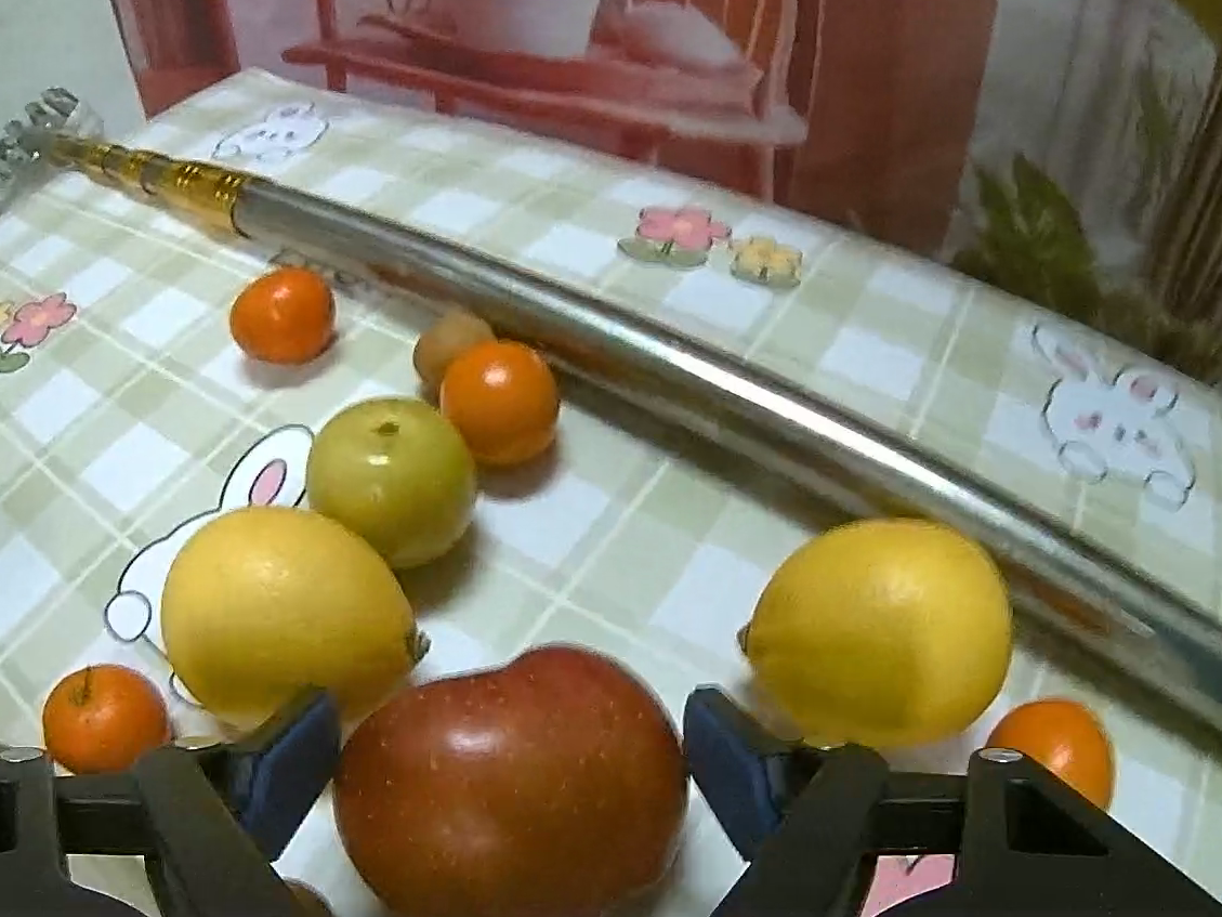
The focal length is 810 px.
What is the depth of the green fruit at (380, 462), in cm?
22.1
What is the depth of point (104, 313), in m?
0.335
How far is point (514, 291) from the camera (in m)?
0.272
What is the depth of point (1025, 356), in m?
0.280
